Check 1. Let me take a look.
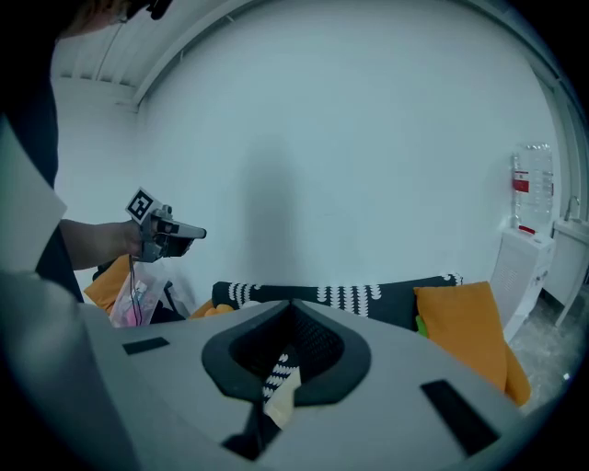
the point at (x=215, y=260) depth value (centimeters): 91.5
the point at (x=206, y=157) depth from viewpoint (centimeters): 70.5
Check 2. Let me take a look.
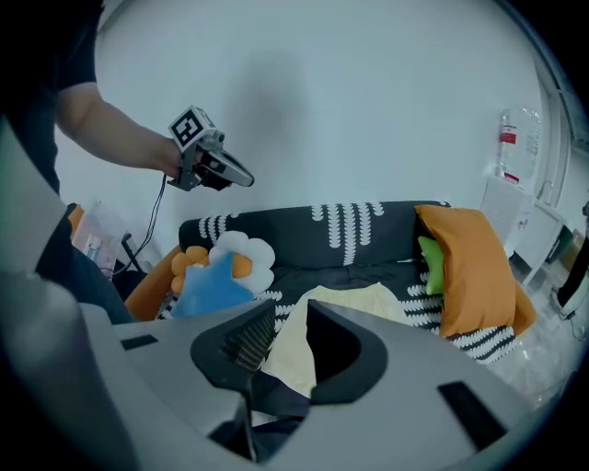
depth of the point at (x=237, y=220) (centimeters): 64.8
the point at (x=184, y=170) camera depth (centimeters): 21.8
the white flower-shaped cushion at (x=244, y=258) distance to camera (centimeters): 61.0
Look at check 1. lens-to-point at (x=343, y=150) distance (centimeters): 50.5
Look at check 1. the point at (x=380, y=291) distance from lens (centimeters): 58.2
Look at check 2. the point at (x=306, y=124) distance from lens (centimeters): 44.6
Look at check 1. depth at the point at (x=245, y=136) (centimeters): 60.5
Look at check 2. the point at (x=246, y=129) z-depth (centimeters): 46.8
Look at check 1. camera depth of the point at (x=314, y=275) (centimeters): 70.8
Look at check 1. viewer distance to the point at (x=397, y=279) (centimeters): 58.1
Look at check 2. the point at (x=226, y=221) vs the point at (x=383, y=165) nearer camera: point at (x=383, y=165)
